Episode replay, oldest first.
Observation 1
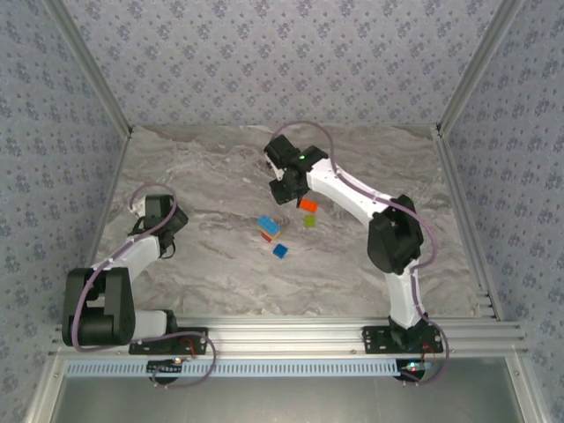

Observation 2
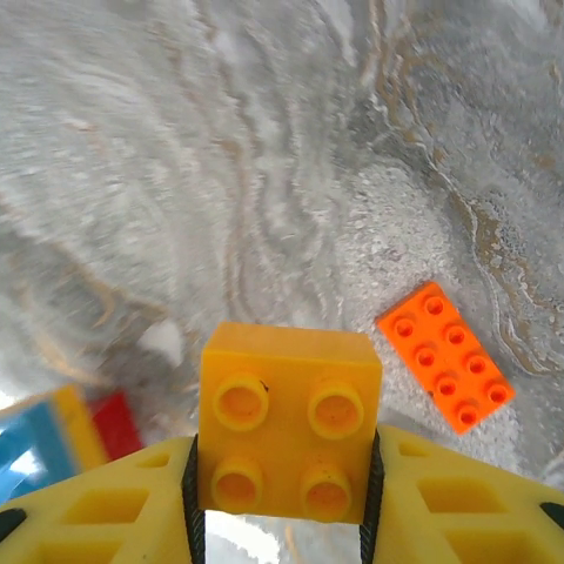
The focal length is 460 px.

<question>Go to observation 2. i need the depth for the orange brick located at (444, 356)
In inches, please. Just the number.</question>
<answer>7.9</answer>
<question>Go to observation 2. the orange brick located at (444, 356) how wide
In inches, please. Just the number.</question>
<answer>1.2</answer>
